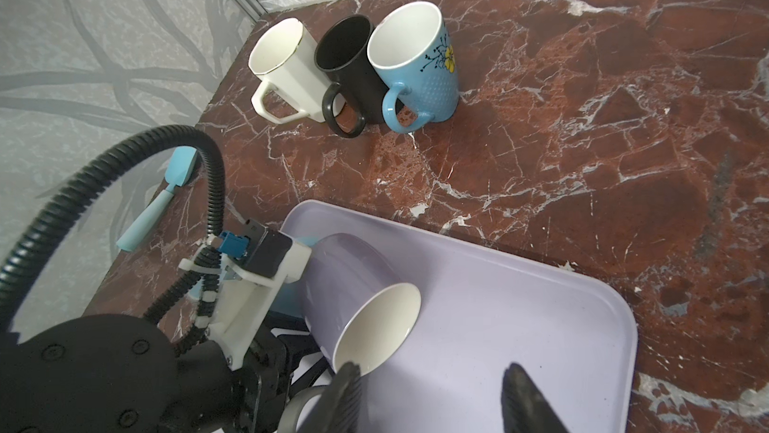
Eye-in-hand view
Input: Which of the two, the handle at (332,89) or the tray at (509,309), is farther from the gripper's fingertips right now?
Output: The handle.
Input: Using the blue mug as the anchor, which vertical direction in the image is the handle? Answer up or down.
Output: Down.
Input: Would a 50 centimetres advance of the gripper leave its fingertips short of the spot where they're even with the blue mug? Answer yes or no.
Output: No.
